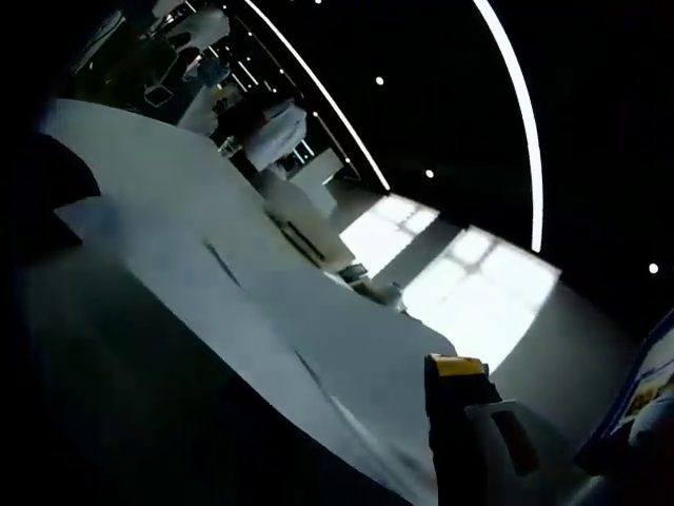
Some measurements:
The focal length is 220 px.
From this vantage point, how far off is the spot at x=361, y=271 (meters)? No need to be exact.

2.84m

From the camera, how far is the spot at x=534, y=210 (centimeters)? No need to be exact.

164cm

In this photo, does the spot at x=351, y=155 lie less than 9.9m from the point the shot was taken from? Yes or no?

Yes

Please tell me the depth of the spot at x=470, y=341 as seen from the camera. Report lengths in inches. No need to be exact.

86in

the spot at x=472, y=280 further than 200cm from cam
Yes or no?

Yes

